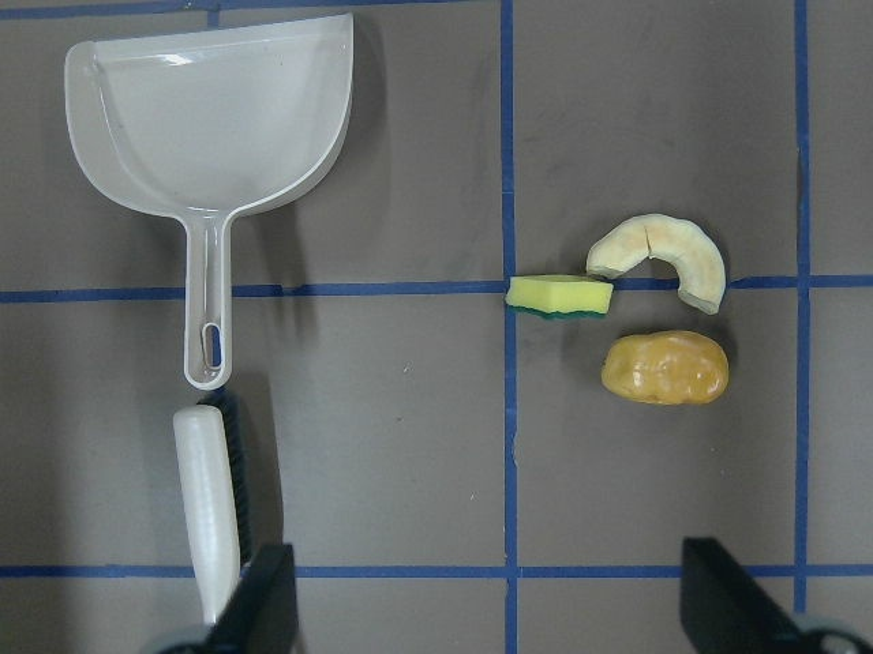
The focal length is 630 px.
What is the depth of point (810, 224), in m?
0.51
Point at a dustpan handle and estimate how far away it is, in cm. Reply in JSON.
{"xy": [208, 278], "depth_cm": 45.7}
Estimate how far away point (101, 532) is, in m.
0.55
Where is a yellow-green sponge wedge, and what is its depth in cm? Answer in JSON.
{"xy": [550, 296], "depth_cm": 47.2}
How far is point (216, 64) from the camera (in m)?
0.52
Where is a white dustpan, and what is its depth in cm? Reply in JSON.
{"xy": [205, 130], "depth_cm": 52.6}
